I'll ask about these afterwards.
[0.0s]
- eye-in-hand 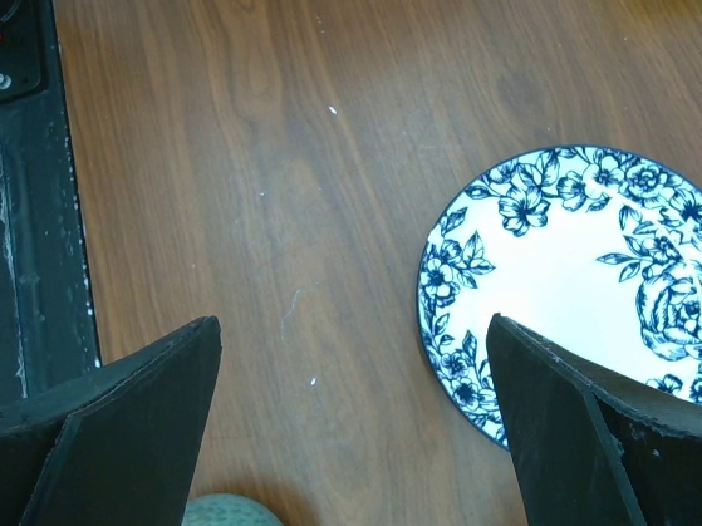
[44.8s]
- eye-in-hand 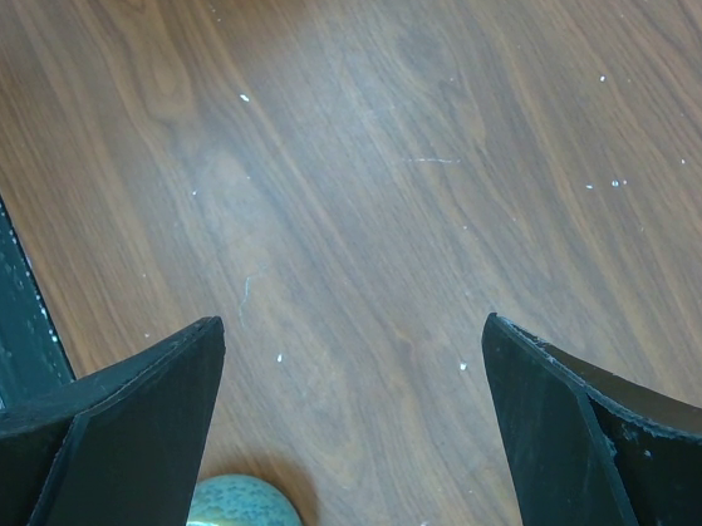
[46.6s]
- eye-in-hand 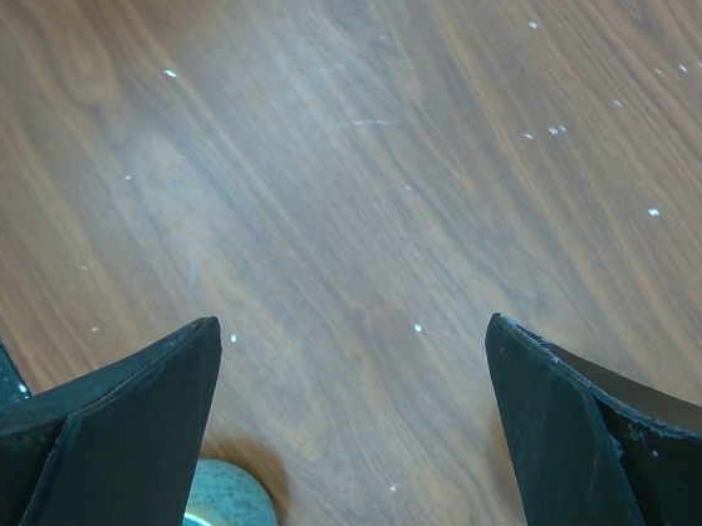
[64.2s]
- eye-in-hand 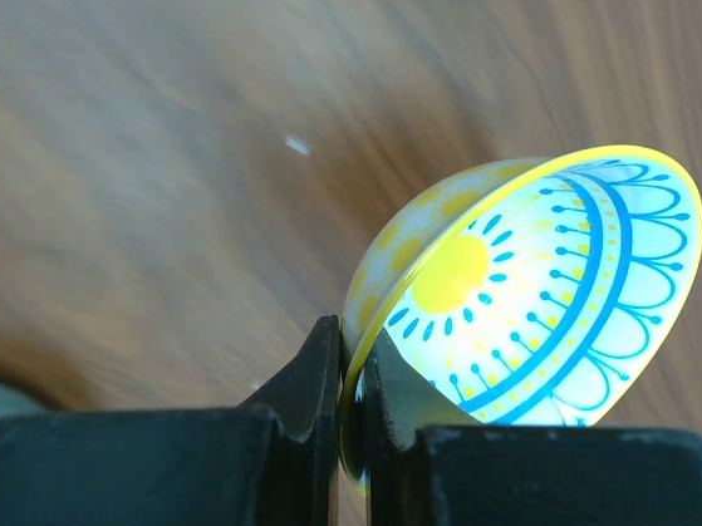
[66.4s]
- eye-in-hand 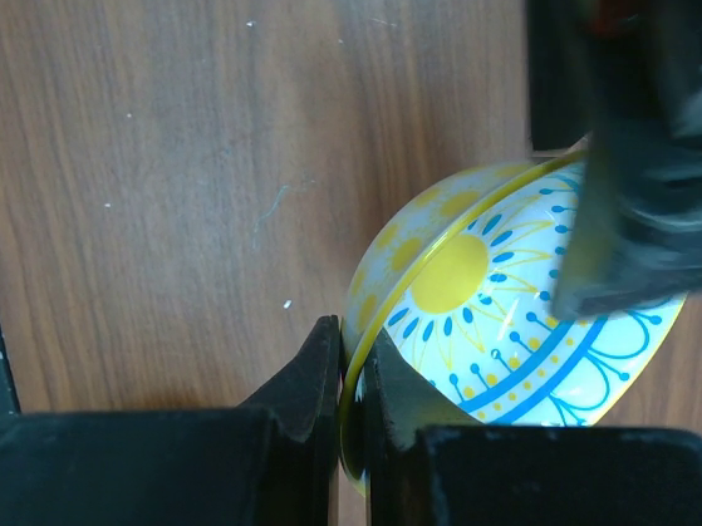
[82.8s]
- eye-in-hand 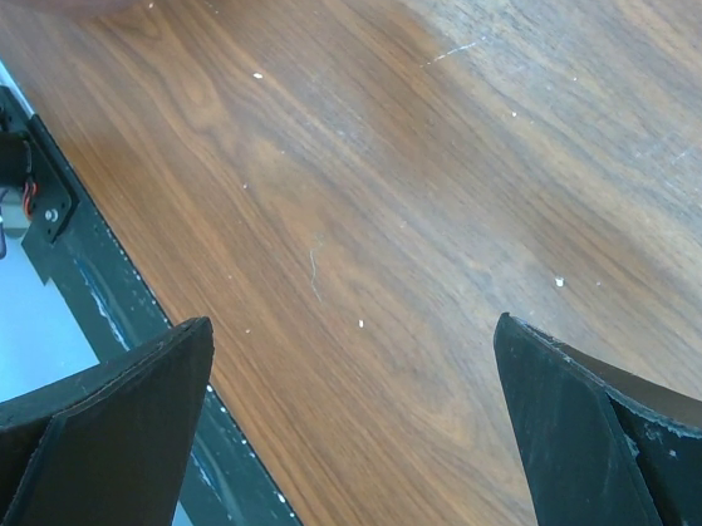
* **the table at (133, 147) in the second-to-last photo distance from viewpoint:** 10.3 inches
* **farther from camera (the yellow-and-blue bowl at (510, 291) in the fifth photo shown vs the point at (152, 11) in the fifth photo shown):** The point at (152, 11) in the fifth photo shown
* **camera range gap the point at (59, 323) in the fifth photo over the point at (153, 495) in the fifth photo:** 9.7 inches
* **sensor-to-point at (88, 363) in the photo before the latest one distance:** 11.2 inches
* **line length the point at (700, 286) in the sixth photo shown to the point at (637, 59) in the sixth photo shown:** 5.0 inches
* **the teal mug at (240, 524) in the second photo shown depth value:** 11.9 inches
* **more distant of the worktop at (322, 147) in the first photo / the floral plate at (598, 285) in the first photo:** The worktop
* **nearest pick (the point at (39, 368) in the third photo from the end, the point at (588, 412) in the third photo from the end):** The point at (588, 412) in the third photo from the end
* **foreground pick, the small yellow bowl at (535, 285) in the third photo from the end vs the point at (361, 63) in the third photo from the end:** The small yellow bowl at (535, 285) in the third photo from the end
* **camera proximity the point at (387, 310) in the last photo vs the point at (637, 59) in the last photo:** The point at (637, 59) in the last photo
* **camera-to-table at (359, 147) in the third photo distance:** 14.9 inches
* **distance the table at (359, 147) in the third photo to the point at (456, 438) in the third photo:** 9.1 inches
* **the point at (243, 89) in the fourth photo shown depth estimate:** 7.9 inches
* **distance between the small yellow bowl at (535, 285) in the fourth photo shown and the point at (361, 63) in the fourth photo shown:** 4.5 inches
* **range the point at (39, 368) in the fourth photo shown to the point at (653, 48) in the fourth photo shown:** 12.5 inches
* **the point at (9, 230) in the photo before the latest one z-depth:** 10.4 inches
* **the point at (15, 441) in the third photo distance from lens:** 2.4 inches
